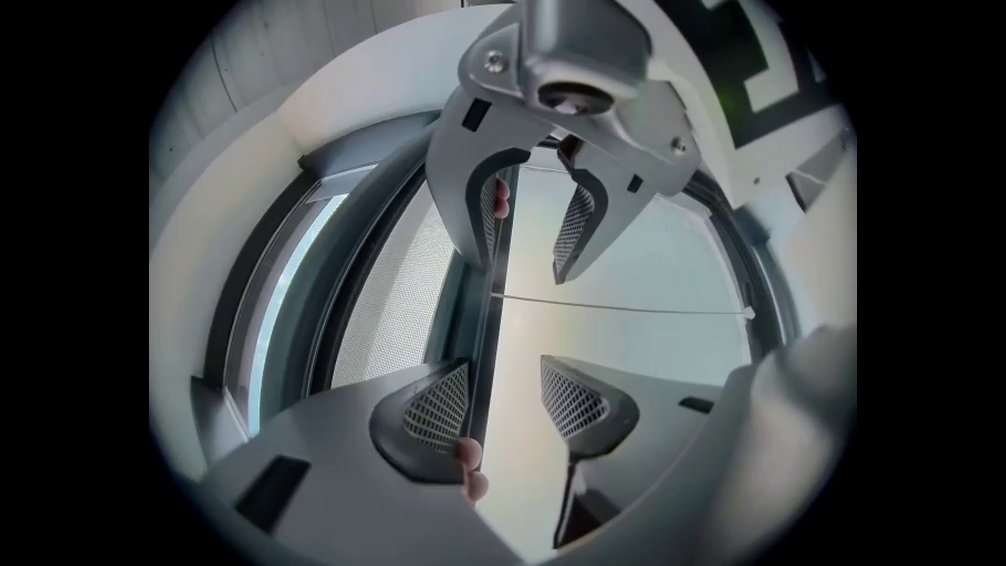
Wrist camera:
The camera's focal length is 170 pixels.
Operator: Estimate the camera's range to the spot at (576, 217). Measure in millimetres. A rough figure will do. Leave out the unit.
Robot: 99
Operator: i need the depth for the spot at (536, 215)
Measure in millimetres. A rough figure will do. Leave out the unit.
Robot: 265
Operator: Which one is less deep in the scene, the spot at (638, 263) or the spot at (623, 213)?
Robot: spot at (623, 213)
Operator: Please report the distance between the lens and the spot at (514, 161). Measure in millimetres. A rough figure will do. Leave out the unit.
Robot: 63
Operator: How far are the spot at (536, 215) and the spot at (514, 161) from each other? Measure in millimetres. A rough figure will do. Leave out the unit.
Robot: 216
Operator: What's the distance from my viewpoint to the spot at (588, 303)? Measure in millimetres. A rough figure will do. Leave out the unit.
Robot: 196
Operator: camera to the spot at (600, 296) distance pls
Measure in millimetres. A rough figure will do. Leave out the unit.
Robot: 200
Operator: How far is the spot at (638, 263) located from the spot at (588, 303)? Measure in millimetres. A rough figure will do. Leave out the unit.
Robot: 126
